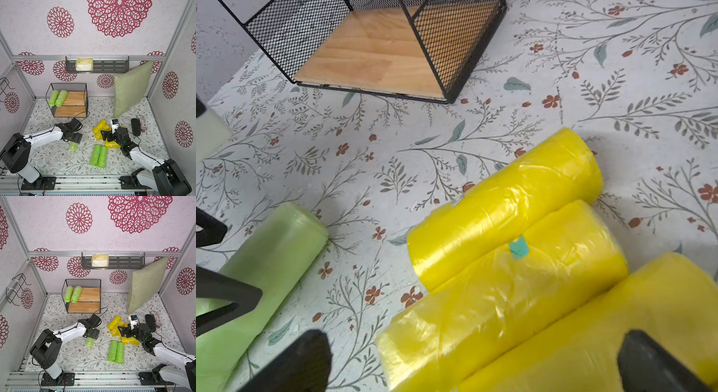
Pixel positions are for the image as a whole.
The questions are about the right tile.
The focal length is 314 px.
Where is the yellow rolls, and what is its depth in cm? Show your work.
Pixel: (505, 207)
Opposite edges: (414, 269), (593, 155)
Size in the image = √((593 - 414)² + (269 - 155)²) = 212 px
Real size ≈ 13.4 cm
Distance = focal length · real size / size in the image = 314 · 13.4 / 212 = 19.8 cm
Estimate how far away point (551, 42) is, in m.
0.35
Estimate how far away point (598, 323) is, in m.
0.15
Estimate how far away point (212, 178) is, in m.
0.42
